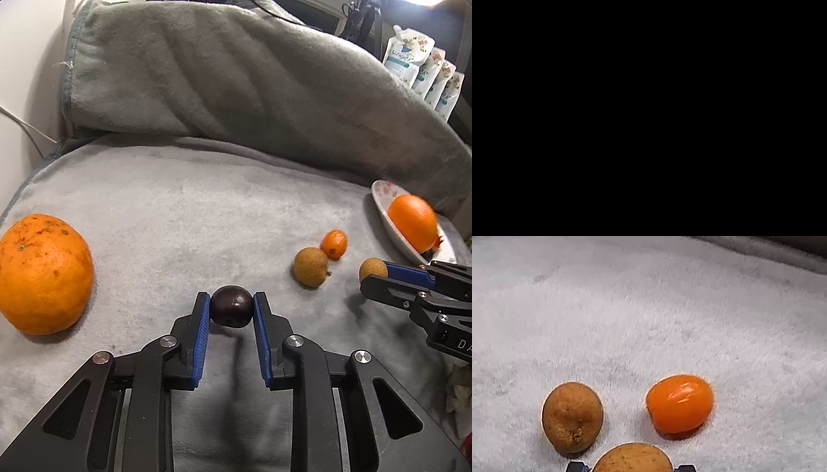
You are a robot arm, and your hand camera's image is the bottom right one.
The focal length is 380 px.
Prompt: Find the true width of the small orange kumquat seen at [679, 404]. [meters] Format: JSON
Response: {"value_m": 0.028}

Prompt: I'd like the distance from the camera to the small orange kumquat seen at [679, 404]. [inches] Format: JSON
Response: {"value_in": 5.9}

